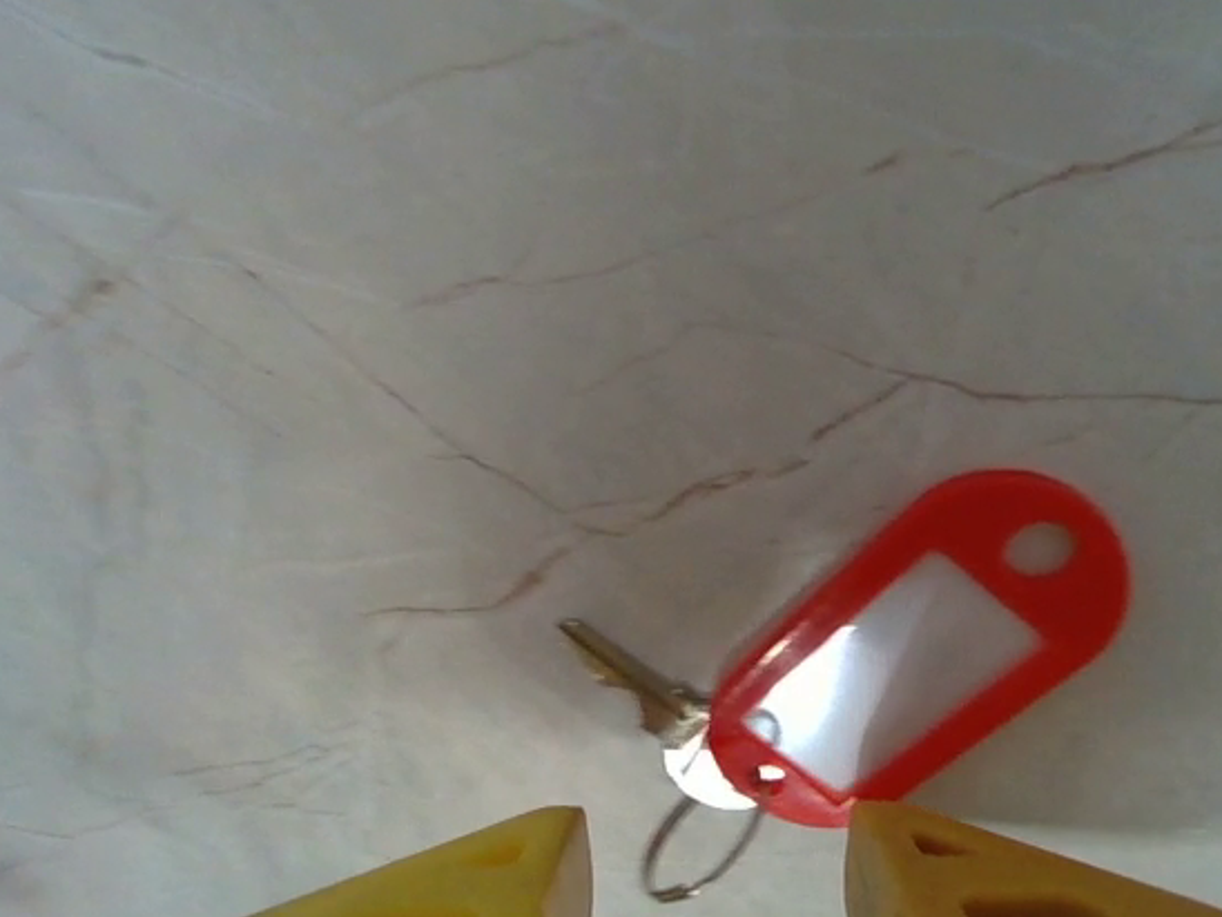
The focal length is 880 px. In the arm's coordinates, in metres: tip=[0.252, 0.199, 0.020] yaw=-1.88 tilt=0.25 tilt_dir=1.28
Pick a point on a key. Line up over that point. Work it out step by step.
Key: pixel (674, 708)
Spot straight below the gripper: (733, 795)
Error right in the image ~ -0.007 m
Error up in the image ~ 0.010 m
Image right, in the arm's axes = (cos(yaw), sin(yaw)) = (cos(-1.88), sin(-1.88)) = (-0.304, -0.953)
Image up, in the arm's axes = (-sin(yaw), cos(yaw)) = (0.953, -0.304)
Move = error right * image right + error up * image up = -0.007 * (-0.304, -0.953) + 0.010 * (0.953, -0.304) = (0.012, 0.004) m
New position = tip + move = (0.252, 0.199) + (0.012, 0.004) = (0.264, 0.203) m
Distance to move = sqrt(0.012**2 + 0.004**2) = 0.013 m
Already lined up (within 0.02 m)? 0.013 < 0.02, so yes
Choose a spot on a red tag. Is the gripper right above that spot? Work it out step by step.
Red tag: pixel (937, 632)
Spot straight below the gripper: (733, 795)
Error right in the image ~ 0.021 m
Error up in the image ~ 0.024 m
Image right, in the arm's axes = (cos(yaw), sin(yaw)) = (cos(-1.88), sin(-1.88)) = (-0.304, -0.953)
Image up, in the arm's axes = (-sin(yaw), cos(yaw)) = (0.953, -0.304)
Move = error right * image right + error up * image up = 0.021 * (-0.304, -0.953) + 0.024 * (0.953, -0.304) = (0.016, -0.027) m
New position = tip + move = (0.252, 0.199) + (0.016, -0.027) = (0.268, 0.172) m
Distance to move = sqrt(0.016**2 + (-0.027)**2) = 0.031 m
Lined up (within 0.02 m)? 0.031 >= 0.02, so no
